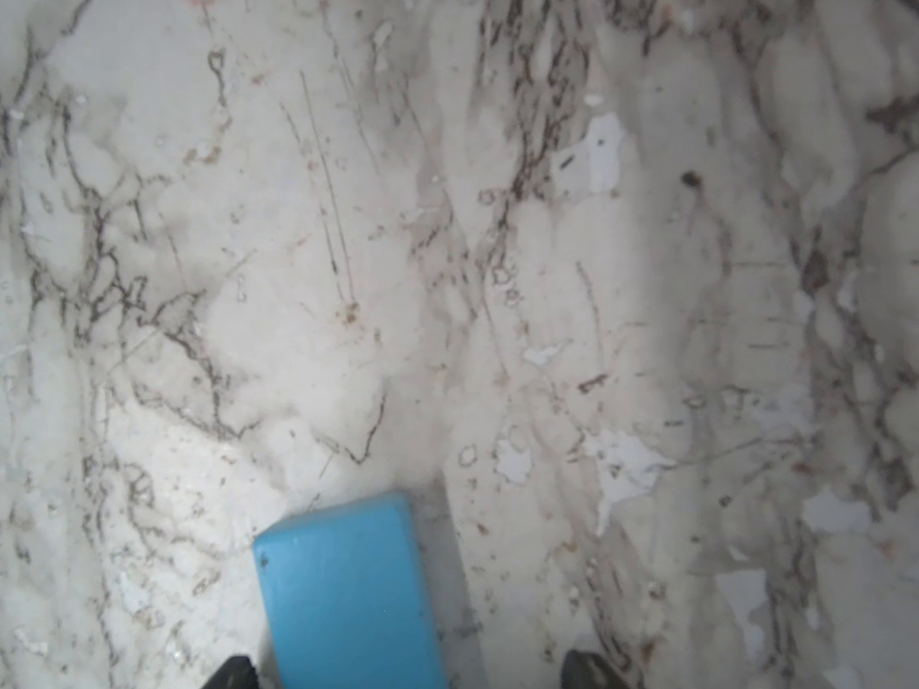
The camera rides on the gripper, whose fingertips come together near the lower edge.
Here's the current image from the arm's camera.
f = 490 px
Q1. Please report the up or down distance, in the wrist camera image, between the gripper's pointing line and the light blue block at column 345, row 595.
A1. 2.1 centimetres up.

Q2. To get my fingers lined up with the light blue block, which way and how far do I move sideways?
A2. 1.0 centimetres to the left.

